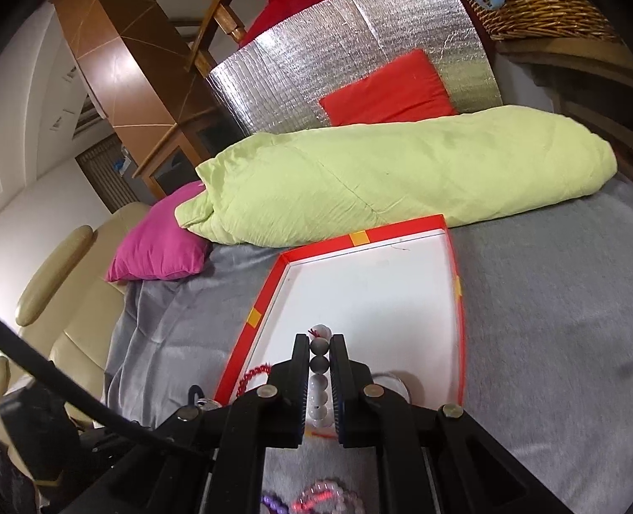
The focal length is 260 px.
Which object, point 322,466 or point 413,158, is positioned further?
point 413,158

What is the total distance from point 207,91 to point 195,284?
2.880 ft

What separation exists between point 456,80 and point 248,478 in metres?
0.95

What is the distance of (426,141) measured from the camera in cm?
31.4

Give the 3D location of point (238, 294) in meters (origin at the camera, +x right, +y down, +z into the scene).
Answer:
(-0.153, 0.072, 0.483)

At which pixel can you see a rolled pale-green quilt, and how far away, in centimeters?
[387, 180], 33.2 centimeters

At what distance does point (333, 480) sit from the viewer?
154 millimetres

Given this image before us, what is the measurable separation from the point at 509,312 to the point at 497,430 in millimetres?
115

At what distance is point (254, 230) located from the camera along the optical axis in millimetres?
453

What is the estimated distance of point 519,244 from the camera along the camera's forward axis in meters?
0.24

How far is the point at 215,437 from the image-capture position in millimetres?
58

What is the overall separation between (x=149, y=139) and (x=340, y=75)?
0.80 metres

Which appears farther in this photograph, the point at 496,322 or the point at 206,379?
the point at 206,379

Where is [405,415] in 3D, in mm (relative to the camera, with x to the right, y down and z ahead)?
(27, 47, 63)

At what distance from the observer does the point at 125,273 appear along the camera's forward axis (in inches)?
24.55

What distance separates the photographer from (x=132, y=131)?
0.83 metres

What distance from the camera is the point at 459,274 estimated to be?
257 millimetres

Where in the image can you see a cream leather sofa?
[56, 306]

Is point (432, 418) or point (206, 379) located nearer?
point (432, 418)
